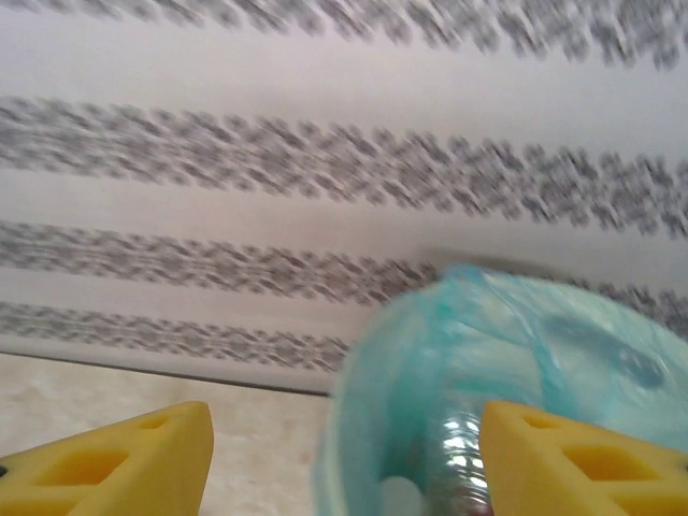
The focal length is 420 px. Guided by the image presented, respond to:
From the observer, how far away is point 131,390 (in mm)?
556

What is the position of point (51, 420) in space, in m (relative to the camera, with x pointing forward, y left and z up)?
(0.520, 0.364, -0.197)

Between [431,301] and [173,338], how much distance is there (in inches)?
14.59

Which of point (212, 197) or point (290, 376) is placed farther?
point (290, 376)

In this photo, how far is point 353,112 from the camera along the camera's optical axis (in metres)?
0.33

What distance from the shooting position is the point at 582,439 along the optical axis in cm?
7.2

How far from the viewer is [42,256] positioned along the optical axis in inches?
18.14

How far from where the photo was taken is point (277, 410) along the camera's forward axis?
0.55m

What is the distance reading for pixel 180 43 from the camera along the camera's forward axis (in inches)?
11.91

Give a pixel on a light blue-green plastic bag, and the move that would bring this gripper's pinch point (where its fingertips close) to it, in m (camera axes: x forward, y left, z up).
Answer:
(516,333), offset (0.238, -0.135, -0.021)

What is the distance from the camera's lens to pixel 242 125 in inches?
13.42

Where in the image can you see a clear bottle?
(462, 457)

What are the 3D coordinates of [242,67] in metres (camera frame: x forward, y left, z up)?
(0.310, 0.075, 0.144)

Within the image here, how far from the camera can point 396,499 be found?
0.32m

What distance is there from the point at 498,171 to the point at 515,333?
132 millimetres

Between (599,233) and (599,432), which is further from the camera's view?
(599,233)

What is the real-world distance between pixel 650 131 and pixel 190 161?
36.6cm

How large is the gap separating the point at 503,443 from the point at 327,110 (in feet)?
0.96

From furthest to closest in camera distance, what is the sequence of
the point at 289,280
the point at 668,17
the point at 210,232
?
the point at 289,280
the point at 210,232
the point at 668,17
